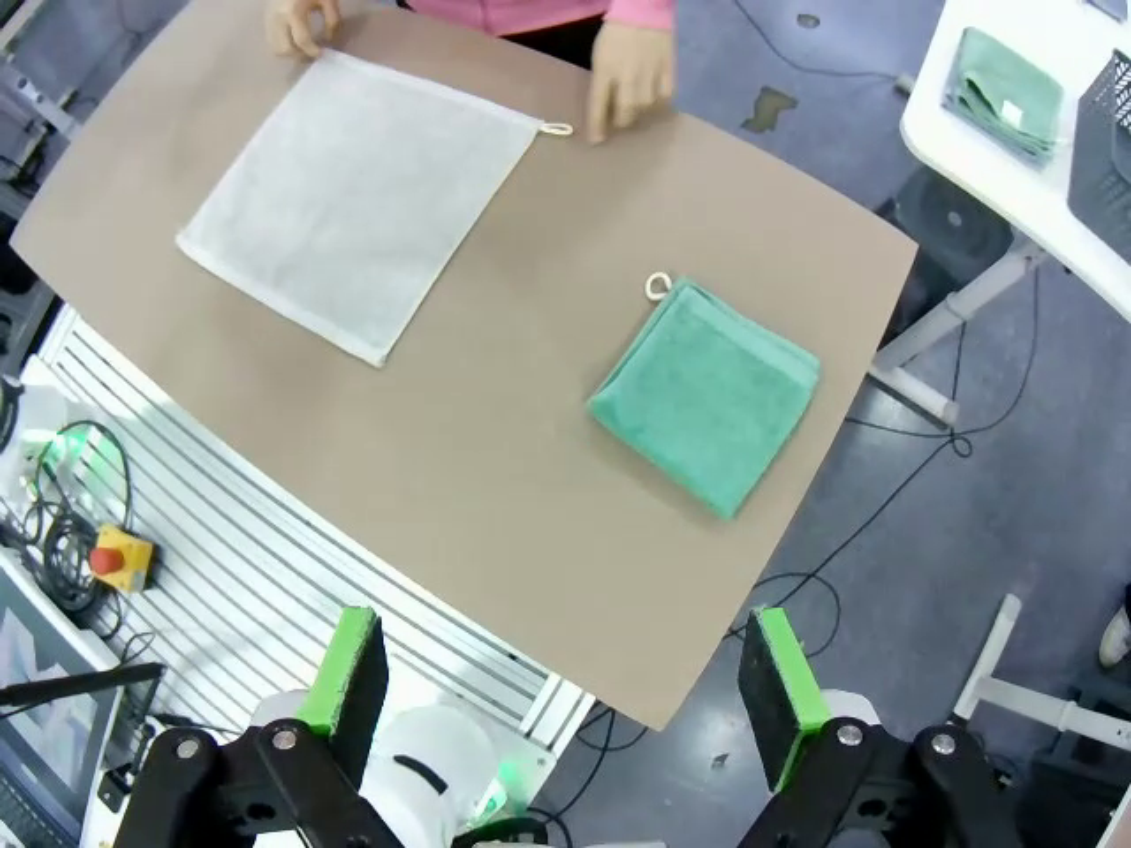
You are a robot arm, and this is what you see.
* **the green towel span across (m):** 0.173
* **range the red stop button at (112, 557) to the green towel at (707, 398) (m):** 0.760
